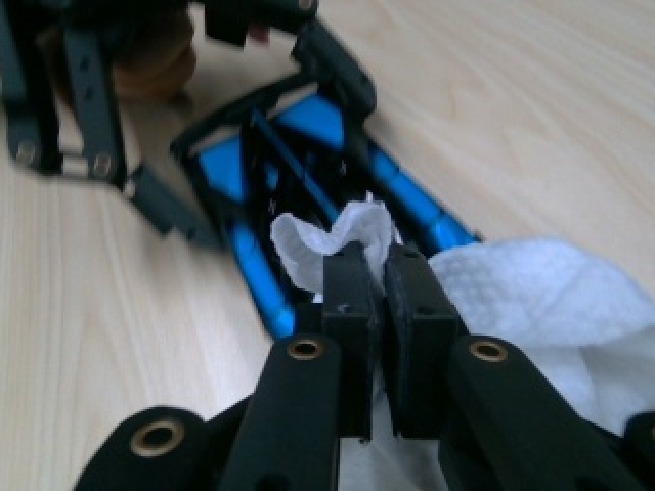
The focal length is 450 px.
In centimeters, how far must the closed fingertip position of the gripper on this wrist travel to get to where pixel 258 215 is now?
5.2

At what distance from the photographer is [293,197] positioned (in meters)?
0.154

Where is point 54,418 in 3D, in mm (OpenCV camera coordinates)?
(-89, 56, 143)

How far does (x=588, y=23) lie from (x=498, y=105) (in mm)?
72

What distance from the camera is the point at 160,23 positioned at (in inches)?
7.31

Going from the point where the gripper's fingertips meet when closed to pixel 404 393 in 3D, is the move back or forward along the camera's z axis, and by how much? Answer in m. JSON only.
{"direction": "back", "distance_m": 0.038}

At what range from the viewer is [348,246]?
0.335ft

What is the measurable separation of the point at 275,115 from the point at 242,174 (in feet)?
0.092

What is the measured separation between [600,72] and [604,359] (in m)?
0.150

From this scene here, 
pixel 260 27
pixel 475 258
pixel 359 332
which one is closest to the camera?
pixel 359 332

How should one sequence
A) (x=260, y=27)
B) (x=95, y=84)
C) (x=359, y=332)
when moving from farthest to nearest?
(x=260, y=27) > (x=95, y=84) > (x=359, y=332)

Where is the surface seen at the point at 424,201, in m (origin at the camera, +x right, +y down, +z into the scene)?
(0.031, -0.014, 0.141)

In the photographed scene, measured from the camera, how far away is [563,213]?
152mm

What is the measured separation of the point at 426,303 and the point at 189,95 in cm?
21.3

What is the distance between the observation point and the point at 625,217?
0.146 metres

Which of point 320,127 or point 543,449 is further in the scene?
point 320,127

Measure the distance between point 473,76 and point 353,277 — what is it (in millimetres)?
158

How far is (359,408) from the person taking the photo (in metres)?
0.076

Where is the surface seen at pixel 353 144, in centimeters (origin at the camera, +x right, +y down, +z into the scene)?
(0.9, -3.5, 15.5)

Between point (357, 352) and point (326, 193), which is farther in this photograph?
point (326, 193)

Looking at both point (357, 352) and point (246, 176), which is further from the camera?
point (246, 176)

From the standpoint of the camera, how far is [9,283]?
0.184m

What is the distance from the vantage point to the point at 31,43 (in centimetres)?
15.1

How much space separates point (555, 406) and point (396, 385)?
1.09 inches

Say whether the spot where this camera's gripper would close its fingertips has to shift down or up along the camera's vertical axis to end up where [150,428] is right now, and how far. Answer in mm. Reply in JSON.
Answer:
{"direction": "down", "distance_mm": 17}

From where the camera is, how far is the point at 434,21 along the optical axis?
9.39 inches

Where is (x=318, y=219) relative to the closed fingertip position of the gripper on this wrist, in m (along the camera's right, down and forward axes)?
(-0.011, -0.015, 0.039)
